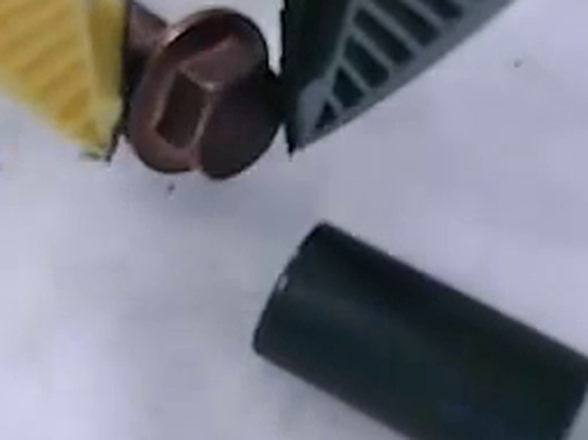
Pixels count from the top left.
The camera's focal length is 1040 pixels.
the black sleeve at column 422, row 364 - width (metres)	0.018
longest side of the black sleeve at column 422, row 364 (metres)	0.035
